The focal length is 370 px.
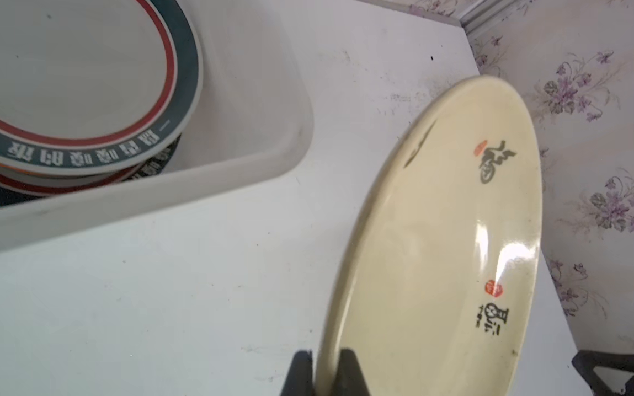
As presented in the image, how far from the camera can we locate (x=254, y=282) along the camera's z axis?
0.349 metres

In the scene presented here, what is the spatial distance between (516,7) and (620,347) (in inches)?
24.64

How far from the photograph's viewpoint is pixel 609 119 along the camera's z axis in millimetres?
625

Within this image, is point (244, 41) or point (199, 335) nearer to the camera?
point (244, 41)

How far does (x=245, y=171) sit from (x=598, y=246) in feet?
2.401

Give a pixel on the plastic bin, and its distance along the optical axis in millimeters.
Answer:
(90,210), 162 millimeters

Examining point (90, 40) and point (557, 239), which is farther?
point (557, 239)

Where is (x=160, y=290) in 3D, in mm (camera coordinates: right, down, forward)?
(-123, 66, 304)

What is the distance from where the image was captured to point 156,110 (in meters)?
0.287

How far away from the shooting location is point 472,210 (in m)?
0.157

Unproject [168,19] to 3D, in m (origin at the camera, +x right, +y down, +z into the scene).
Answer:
(-0.125, -0.142, 0.303)

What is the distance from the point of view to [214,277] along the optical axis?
33.0 cm

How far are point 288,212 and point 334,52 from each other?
0.227m

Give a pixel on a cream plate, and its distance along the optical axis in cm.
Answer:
[446,268], 15.6 cm

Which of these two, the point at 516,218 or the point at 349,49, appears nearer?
the point at 516,218

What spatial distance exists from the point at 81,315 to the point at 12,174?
10.1cm

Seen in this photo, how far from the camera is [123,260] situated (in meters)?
0.295

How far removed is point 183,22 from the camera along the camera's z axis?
1.010 ft

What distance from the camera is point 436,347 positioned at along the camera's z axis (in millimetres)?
163
